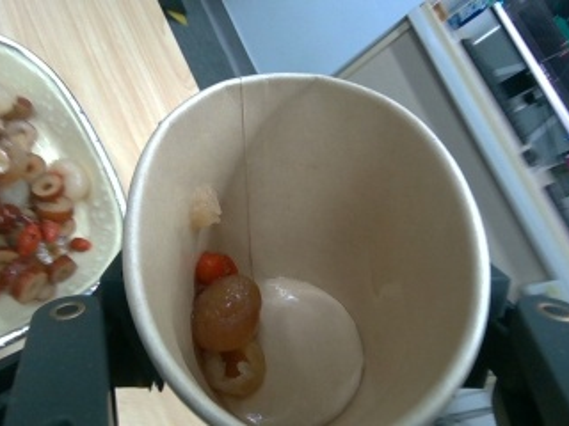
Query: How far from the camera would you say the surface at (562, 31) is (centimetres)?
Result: About 143.6 cm.
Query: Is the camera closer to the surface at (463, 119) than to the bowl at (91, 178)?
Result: no
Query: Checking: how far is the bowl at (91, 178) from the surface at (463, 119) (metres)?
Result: Approximately 1.312 m.
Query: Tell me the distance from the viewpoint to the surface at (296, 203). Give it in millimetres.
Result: 131 mm.
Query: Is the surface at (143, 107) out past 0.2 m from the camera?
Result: yes
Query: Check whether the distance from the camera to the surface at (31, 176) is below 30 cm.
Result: yes
